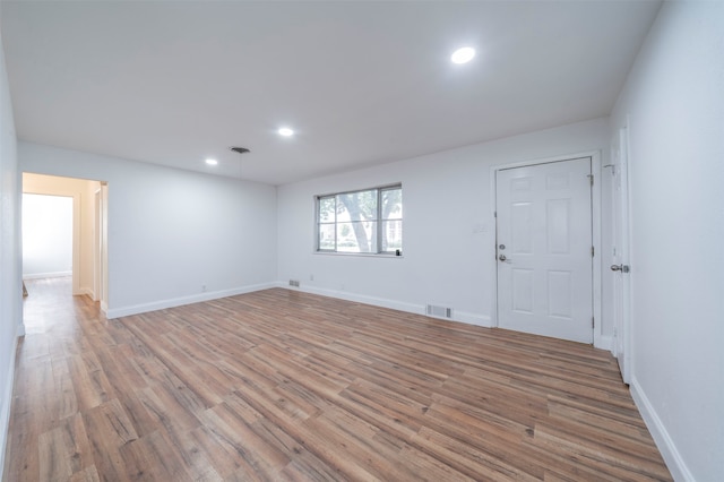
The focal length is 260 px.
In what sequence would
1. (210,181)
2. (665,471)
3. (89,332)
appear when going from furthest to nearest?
(210,181) > (89,332) > (665,471)

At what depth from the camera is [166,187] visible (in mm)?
4664

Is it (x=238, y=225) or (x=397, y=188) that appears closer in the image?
(x=397, y=188)

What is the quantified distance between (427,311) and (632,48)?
3382 mm

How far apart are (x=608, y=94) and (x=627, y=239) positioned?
1328 millimetres

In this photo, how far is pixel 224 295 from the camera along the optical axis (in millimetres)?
5402

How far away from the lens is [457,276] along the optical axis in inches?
148

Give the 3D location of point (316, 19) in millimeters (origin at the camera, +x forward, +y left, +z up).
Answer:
(1529, 265, 1277)

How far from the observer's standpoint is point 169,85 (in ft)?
7.13

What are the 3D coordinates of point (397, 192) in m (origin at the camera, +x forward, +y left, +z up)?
(4.57, -0.62, 0.83)

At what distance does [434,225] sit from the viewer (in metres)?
3.99

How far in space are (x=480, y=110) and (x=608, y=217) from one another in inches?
70.2

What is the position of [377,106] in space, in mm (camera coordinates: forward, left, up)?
(2543, -147, 1287)

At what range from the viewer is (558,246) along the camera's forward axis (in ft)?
10.1

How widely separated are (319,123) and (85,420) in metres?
3.10

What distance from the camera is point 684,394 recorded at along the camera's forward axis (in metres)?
1.26

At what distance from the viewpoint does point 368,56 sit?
72.1 inches

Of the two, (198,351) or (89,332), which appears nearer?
(198,351)

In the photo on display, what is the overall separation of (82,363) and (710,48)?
192 inches

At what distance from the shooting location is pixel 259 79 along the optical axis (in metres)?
2.11

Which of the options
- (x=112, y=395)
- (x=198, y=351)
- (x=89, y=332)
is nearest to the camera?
(x=112, y=395)

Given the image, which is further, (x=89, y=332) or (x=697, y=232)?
(x=89, y=332)

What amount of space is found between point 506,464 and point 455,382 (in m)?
0.80
